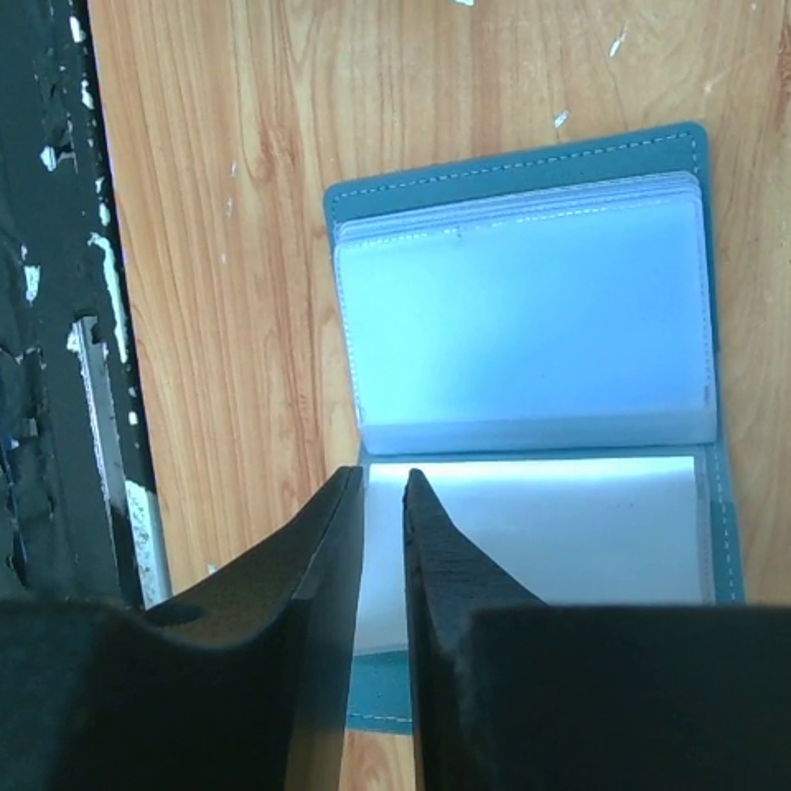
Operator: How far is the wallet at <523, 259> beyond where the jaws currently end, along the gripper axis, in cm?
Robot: It's 6.2 cm.
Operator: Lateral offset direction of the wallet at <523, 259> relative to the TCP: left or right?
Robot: The answer is right.
